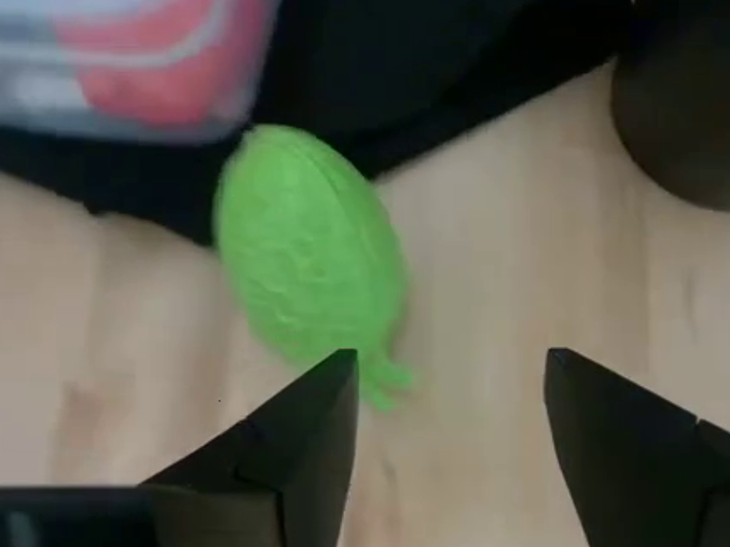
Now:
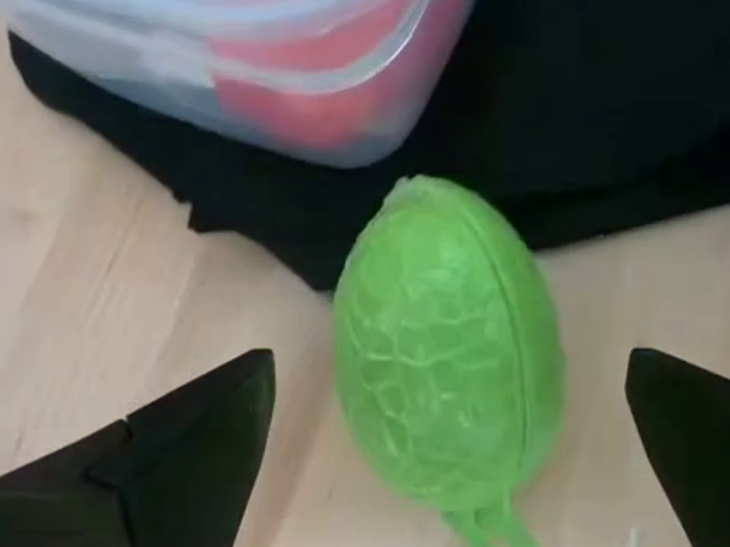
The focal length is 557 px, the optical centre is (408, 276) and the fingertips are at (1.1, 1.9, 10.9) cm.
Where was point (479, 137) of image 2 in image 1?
[308, 98]
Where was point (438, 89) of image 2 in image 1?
[268, 68]
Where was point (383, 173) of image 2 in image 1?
[233, 138]
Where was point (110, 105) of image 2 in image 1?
out of view
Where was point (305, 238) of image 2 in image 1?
[181, 206]
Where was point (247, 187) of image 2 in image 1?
[125, 175]
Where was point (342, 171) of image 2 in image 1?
[201, 148]
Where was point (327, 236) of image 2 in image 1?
[201, 199]
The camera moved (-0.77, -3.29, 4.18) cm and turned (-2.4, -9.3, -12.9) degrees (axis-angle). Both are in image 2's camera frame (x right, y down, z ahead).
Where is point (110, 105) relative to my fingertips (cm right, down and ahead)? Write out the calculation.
Match in image 1: out of view, so can't triangulate
Depth by eye ≈ 16.0 cm
Right of the camera ≈ -8.7 cm
Down from the camera ≈ -5.0 cm
From the fingertips = (right, down, depth) − fingertips = (-8.7, -5.0, 16.0) − (1.1, 1.9, 10.9) = (-9.8, -6.9, 5.1) cm
Would the fingertips close on that exact spot? no
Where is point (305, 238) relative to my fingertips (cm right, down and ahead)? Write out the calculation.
Match in image 1: (181, 206)
Lens distortion: small
With the camera's turn undone = (181, 206) rotated by (2.4, 9.3, 12.9) degrees = (301, 149)
Shift in y = 149 − 238 = -89 px
Pixels from centre = 149 − 276 = -127 px
Depth = (focal length × move down − pixels from centre × move ahead) ÷ shift = (557 × (-3.29) − (-127) × 4.18) ÷ (-89) = (-1832.53 − (-530.86)) ÷ (-89) = -1301.67 ÷ (-89) = 14.6 cm
Right of the camera = (x − centre x) × depth ÷ focal length = (305 − 408) × 14.6 ÷ 557 = -2.7 cm
Down from the camera = (y − centre y) × depth ÷ focal length = (238 − 276) × 14.6 ÷ 557 = -1.0 cm
From the fingertips = (right, down, depth) − fingertips = (-2.7, -1.0, 14.6) − (1.1, 1.9, 10.9) = (-3.8, -2.9, 3.7) cm
Would the fingertips close on that exact spot? no
